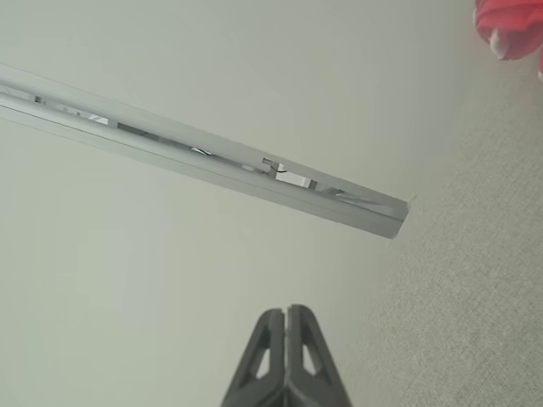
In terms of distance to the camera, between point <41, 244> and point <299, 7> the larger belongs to point <41, 244>.
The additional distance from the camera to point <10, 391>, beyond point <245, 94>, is 0.155 m.
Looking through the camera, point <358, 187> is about 0.736 m away.
